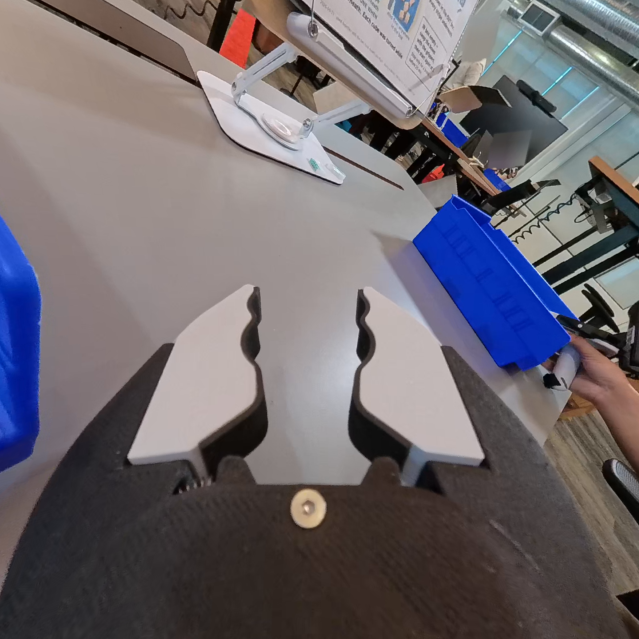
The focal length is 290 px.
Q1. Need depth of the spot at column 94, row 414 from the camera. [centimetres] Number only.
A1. 13.5

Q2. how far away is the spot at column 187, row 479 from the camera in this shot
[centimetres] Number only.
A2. 6.1

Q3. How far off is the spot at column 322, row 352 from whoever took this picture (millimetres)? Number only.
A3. 249

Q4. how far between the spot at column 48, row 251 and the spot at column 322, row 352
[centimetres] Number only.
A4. 19.0

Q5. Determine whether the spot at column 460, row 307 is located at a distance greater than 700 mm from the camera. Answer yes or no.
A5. No.

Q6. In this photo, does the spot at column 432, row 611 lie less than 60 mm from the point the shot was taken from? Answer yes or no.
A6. Yes.

